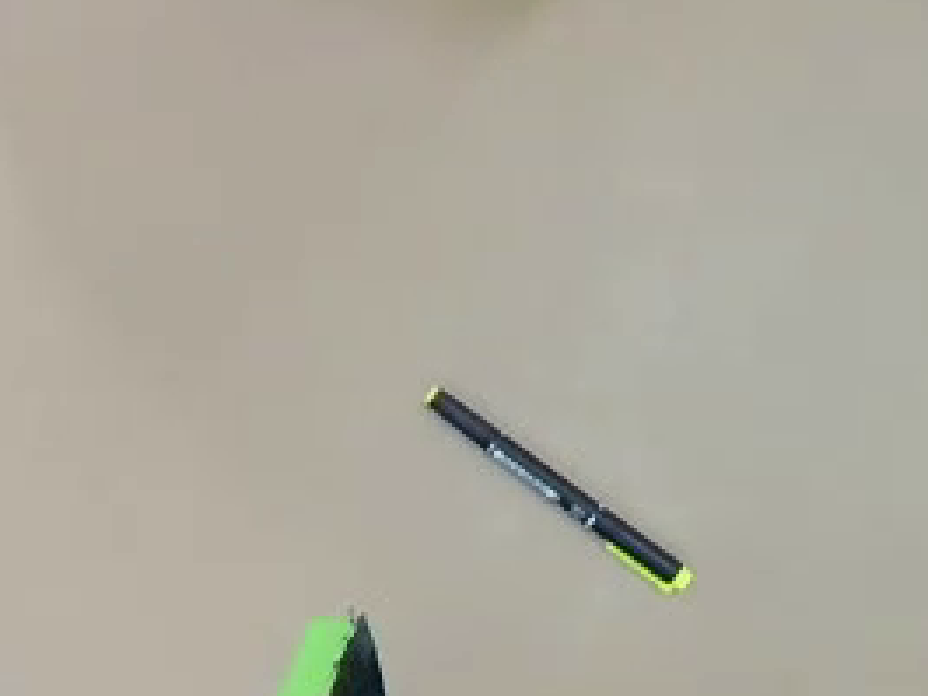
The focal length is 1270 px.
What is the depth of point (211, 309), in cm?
52.9
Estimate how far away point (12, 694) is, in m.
0.48
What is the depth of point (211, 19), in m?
0.56
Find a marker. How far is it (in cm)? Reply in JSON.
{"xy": [576, 501], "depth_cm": 51.9}
